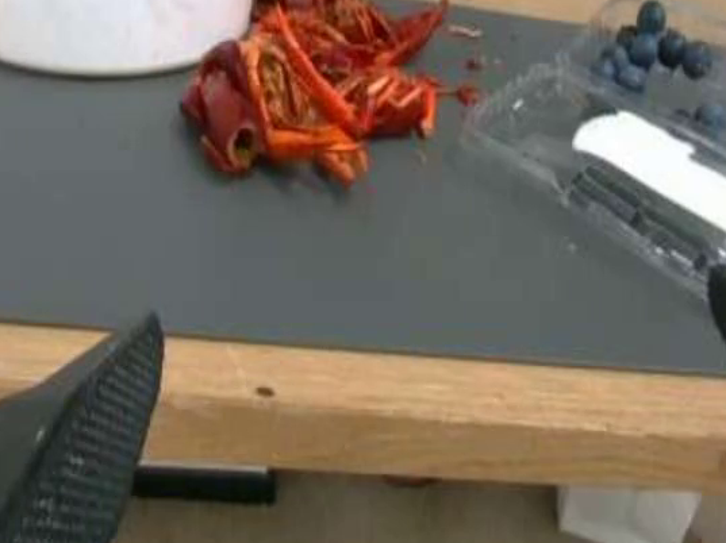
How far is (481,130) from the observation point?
13.85 inches

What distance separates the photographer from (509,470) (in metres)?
0.229

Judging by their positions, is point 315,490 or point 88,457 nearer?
point 88,457

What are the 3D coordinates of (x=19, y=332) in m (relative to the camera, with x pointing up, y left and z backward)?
(-0.015, 0.115, -0.222)

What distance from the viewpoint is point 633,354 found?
25.5 cm

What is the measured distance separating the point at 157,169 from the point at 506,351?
0.561 feet

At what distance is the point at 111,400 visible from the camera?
10.1cm

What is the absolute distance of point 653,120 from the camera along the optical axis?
14.10 inches

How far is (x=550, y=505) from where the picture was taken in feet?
4.047

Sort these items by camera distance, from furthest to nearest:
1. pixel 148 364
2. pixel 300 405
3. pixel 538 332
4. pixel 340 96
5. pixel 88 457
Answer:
pixel 340 96, pixel 538 332, pixel 300 405, pixel 148 364, pixel 88 457

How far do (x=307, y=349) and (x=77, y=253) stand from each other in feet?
0.317

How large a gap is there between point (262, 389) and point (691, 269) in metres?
0.197

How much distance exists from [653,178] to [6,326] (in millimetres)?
281

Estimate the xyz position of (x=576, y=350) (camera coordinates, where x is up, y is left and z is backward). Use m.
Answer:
(-0.023, -0.083, -0.251)

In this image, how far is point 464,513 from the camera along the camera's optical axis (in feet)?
3.941

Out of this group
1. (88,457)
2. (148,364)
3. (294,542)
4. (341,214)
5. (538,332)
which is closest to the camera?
(88,457)

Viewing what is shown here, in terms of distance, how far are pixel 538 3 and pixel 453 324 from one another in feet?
1.518

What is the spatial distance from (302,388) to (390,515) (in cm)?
100.7

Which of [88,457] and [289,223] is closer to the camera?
[88,457]

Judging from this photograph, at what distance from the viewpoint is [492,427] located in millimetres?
221

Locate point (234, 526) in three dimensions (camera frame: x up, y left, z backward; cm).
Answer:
(-32.6, 21.8, -113.1)

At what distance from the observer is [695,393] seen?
24.4 centimetres

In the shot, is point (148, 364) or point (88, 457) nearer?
point (88, 457)
